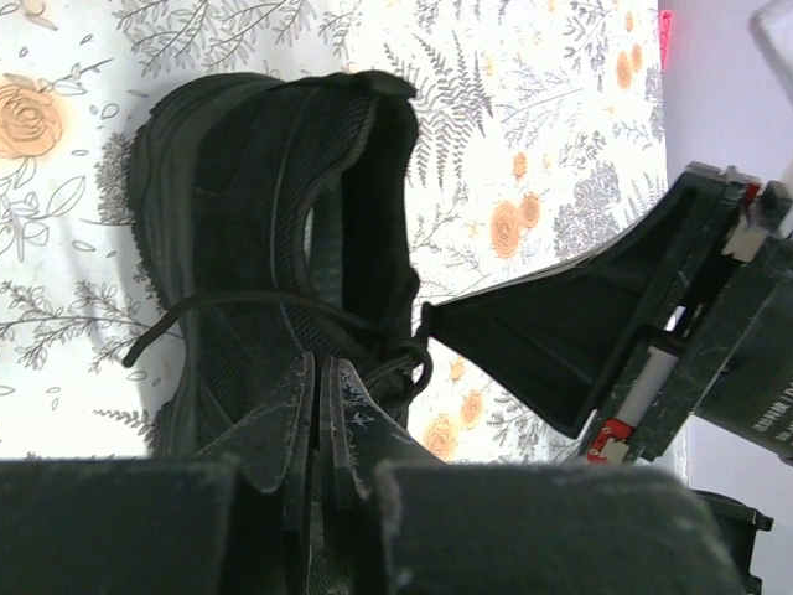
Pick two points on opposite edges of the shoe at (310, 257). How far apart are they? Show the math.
True size ≈ 11.1 cm
Edges: (143, 268), (408, 252)
Size in the image = sqrt((408 - 143)^2 + (268 - 252)^2) = 265 px
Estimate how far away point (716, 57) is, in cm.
59.9
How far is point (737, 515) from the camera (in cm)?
41.3
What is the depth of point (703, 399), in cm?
16.6
